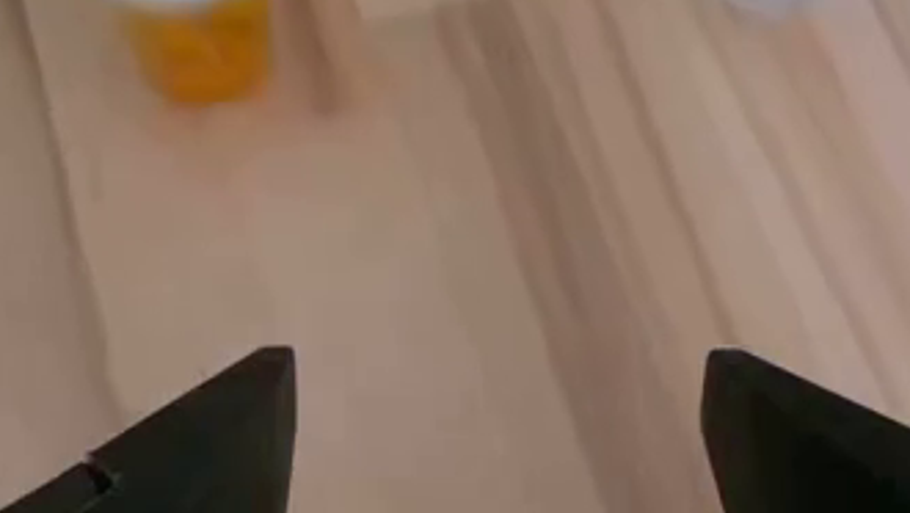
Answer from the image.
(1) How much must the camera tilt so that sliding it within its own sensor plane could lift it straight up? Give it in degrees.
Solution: 74
